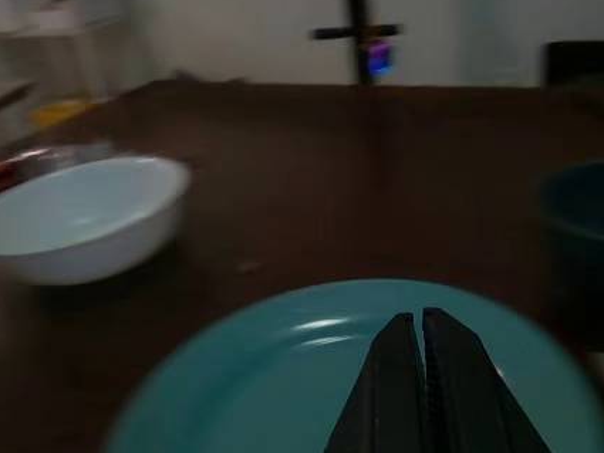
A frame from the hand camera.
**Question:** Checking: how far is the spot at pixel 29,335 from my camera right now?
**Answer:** Looking through the camera, the spot at pixel 29,335 is about 0.372m away.

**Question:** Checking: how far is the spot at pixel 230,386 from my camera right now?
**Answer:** Looking through the camera, the spot at pixel 230,386 is about 0.287m away.

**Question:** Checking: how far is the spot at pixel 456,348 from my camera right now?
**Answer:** Looking through the camera, the spot at pixel 456,348 is about 0.087m away.

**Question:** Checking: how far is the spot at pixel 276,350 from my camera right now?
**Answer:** Looking through the camera, the spot at pixel 276,350 is about 0.301m away.

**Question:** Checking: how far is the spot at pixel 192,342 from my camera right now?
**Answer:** Looking through the camera, the spot at pixel 192,342 is about 0.304m away.

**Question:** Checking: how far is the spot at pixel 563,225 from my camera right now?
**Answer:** Looking through the camera, the spot at pixel 563,225 is about 0.263m away.

